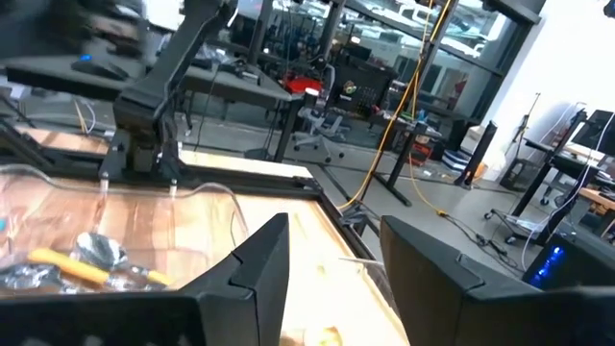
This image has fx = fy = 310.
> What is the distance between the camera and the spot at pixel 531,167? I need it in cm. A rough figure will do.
484cm
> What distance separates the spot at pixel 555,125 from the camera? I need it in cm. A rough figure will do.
454cm
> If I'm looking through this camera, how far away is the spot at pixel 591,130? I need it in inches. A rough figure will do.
112in
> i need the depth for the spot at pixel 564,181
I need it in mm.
3606mm
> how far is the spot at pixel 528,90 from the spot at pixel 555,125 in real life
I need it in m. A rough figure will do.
0.65m
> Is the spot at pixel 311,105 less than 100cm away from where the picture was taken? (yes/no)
no
